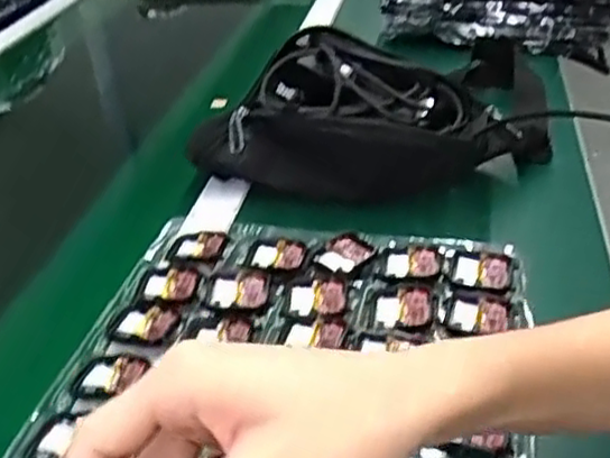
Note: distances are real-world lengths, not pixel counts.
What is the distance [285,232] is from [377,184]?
0.096 meters

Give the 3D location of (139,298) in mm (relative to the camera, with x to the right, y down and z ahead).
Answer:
(-113, 47, 543)

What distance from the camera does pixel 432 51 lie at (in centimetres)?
96.0

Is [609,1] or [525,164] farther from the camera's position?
[609,1]

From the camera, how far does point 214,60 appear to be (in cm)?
143.6

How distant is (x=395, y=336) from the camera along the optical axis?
19.11 inches

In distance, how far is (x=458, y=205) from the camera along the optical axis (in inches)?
26.98

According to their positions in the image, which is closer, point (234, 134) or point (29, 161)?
point (234, 134)

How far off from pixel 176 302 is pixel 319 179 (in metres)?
0.177

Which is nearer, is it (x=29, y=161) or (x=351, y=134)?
(x=351, y=134)

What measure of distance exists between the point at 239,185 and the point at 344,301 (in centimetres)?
20.7

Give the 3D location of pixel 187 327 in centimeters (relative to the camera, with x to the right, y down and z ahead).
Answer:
(-7.7, 6.5, 51.9)

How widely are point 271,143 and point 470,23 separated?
1.305 feet

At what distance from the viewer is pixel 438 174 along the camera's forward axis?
64.8 cm

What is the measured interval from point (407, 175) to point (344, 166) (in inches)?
2.09

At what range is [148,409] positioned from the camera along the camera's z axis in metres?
0.290

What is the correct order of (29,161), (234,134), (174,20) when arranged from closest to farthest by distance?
(234,134) < (29,161) < (174,20)

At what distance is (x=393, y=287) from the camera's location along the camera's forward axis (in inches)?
20.80

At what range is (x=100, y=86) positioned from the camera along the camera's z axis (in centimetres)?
148.9

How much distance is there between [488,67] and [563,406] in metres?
0.554

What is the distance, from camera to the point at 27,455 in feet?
1.412

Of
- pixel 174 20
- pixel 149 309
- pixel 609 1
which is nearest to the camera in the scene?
pixel 149 309

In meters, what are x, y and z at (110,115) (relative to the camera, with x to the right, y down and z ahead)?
(-0.371, -0.218, 1.512)
